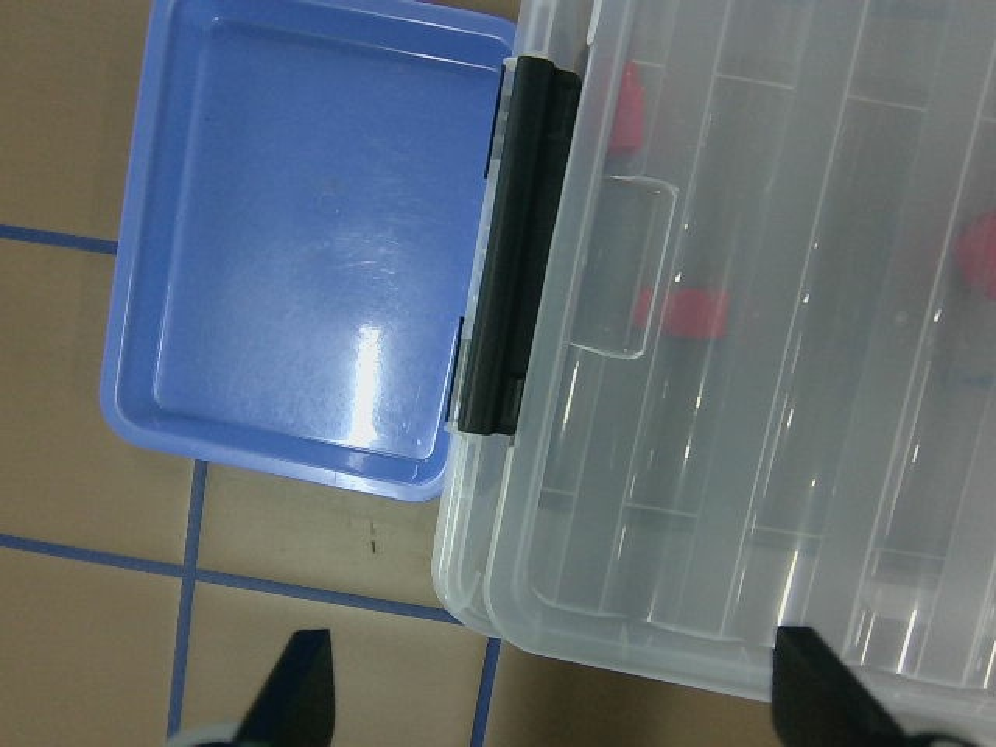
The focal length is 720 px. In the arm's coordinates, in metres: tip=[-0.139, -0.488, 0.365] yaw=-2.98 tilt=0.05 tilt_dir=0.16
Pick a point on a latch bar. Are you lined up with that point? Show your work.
Latch bar: pixel (512, 265)
Where the gripper would land: (543, 401)
Offset right in the picture ≈ -0.017 m
Offset up in the picture ≈ 0.091 m
Picture right, in the arm's axes = (cos(yaw), sin(yaw)) = (cos(-2.98), sin(-2.98)) = (-0.987, -0.161)
Picture up, in the arm's axes = (-sin(yaw), cos(yaw)) = (0.161, -0.987)
Move = offset right · picture right + offset up · picture up = -0.017 · (-0.987, -0.161) + 0.091 · (0.161, -0.987) = (0.031, -0.087) m
New position = tip + move = (-0.139, -0.488) + (0.031, -0.087) = (-0.108, -0.575) m
Length of the move = √(0.031² + (-0.087)²) = 0.092 m
Lined up (within 0.02 m)? 0.092 ≥ 0.02, so no
